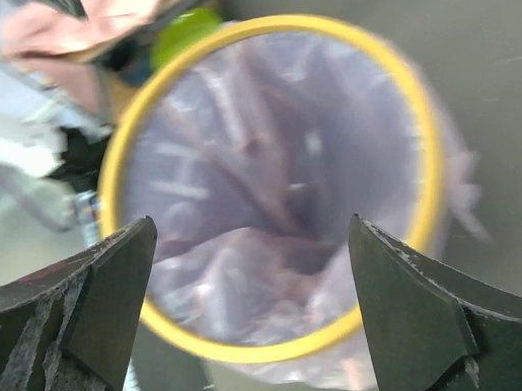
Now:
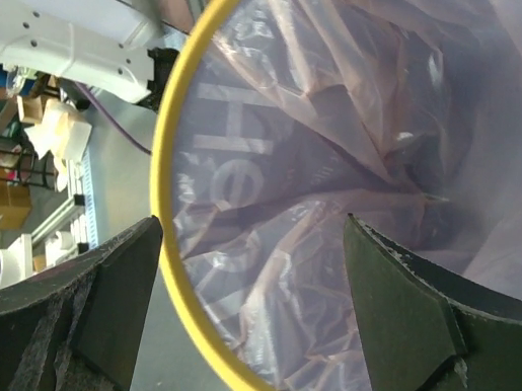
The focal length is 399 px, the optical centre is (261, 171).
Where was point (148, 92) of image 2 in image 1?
[61, 162]
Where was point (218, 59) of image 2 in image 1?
[169, 124]
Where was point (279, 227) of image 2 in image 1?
[218, 248]
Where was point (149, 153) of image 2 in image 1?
[42, 232]
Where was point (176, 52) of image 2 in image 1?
[88, 132]
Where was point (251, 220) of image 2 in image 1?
[195, 245]
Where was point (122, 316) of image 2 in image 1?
on the gripper
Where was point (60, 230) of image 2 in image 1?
out of view
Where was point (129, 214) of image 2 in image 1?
hidden
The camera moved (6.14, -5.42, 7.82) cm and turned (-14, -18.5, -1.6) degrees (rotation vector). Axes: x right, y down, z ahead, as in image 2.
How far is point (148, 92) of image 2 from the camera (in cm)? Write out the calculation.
In image 1: (61, 162)
Lens distortion: small
With the camera's turn undone = (61, 162) rotated by (14, 18.5, 1.6) degrees = (202, 63)
Parallax in x = 202 - 148 = 54 px
Pixels from centre = 202 - 261 = -59 px
Depth = (focal length * move right - pixels from centre * move ahead) / parallax = (399 * 6.14 - (-59) * 7.82) / 54 = (2449.86 - (-461.38)) / 54 = 2911.24 / 54 = 53.9 cm
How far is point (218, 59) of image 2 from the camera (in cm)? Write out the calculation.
In image 1: (169, 124)
Lens distortion: small
With the camera's turn undone = (169, 124) rotated by (14, 18.5, 1.6) degrees = (301, 21)
Parallax in x = 301 - 218 = 83 px
Pixels from centre = 301 - 261 = 40 px
Depth = (focal length * move right - pixels from centre * move ahead) / parallax = (399 * 6.14 - 40 * 7.82) / 83 = (2449.86 - 312.8) / 83 = 2137.06 / 83 = 25.7 cm
